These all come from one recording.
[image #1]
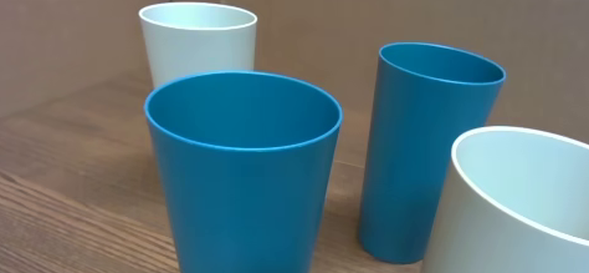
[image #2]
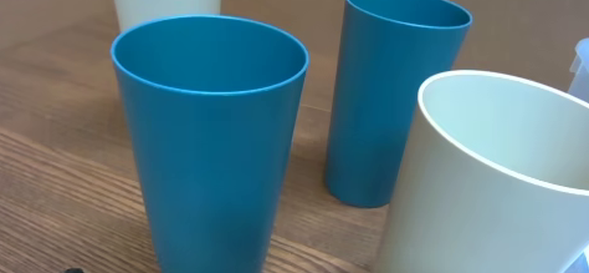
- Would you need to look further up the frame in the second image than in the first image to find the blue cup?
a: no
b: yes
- b
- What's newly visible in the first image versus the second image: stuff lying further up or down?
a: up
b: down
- a
